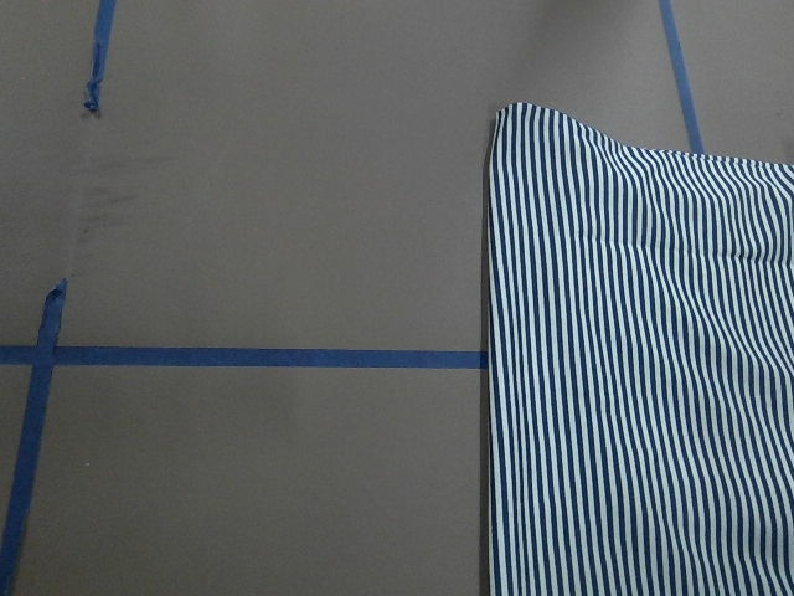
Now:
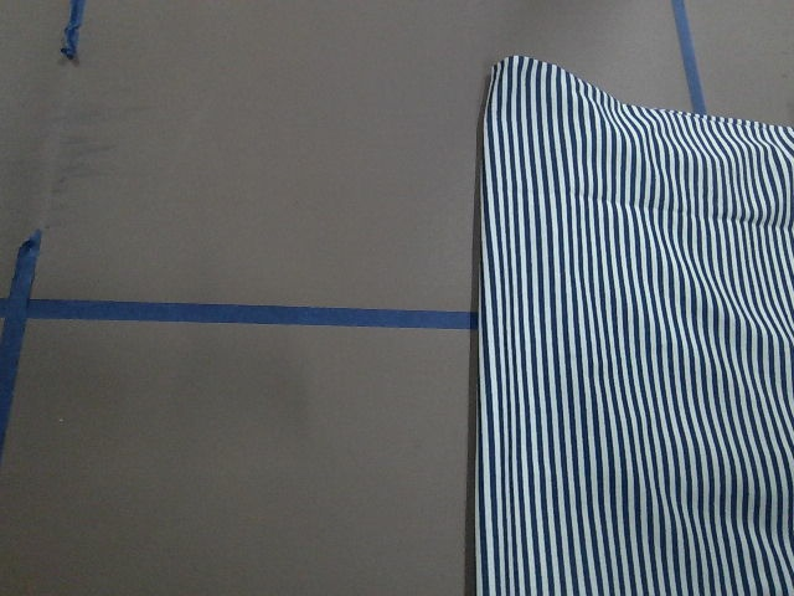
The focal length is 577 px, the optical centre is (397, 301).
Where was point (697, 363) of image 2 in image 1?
[701, 397]
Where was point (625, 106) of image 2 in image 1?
[626, 148]
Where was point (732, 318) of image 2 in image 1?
[734, 353]
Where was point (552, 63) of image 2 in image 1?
[554, 109]
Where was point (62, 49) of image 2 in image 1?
[85, 103]
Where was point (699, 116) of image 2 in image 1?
[697, 155]
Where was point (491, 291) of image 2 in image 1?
[500, 331]
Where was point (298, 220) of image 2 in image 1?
[312, 265]
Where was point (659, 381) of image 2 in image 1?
[664, 416]
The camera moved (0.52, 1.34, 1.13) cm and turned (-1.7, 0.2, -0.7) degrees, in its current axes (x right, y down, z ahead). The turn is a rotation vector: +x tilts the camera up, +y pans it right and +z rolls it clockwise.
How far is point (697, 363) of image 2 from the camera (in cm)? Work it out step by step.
Match in image 1: (701, 397)
Lens distortion: small
With the camera's turn undone = (701, 397) rotated by (1.7, -0.2, 0.7) degrees = (696, 383)
Shift in y = 383 - 363 = 20 px
Pixels from centre = 383 - 301 = 82 px
Depth = (focal length · move down - pixels from centre · move ahead) / shift = (577 · 1.34 - 82 · 1.13) / 20 = (773.18 - 92.66) / 20 = 680.52 / 20 = 34.0 cm
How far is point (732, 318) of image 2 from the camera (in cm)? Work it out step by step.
Match in image 1: (734, 353)
Lens distortion: small
With the camera's turn undone = (734, 353) rotated by (1.7, -0.2, 0.7) degrees = (730, 340)
Shift in y = 340 - 318 = 22 px
Pixels from centre = 340 - 301 = 39 px
Depth = (focal length · move down - pixels from centre · move ahead) / shift = (577 · 1.34 - 39 · 1.13) / 22 = (773.18 - 44.07) / 22 = 729.11 / 22 = 33.1 cm
